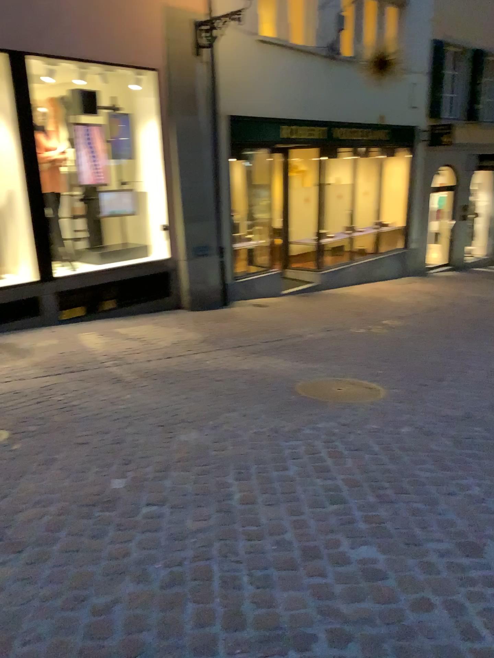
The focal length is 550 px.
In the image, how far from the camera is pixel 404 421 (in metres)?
3.54

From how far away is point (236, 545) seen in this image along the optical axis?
215 cm

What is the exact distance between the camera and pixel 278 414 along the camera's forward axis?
3654 mm

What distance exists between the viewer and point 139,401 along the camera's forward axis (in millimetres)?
3916

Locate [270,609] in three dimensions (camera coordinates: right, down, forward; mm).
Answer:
(80, 951, 1803)

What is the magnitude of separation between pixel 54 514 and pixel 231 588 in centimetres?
91

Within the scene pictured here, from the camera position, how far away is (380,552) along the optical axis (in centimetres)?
213

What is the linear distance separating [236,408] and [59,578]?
1935 mm

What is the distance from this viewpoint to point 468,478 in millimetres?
2738

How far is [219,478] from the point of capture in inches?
107

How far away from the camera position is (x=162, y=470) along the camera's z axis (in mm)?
2791

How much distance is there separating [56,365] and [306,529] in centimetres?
333

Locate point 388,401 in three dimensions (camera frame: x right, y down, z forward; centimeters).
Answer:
(104, 58, 398)

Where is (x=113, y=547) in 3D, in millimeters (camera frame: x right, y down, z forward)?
(-517, 880, 2123)

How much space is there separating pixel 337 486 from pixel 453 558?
67 centimetres

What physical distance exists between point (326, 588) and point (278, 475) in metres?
0.86

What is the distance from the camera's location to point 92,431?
10.8 feet

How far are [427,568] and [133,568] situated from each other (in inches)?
42.9
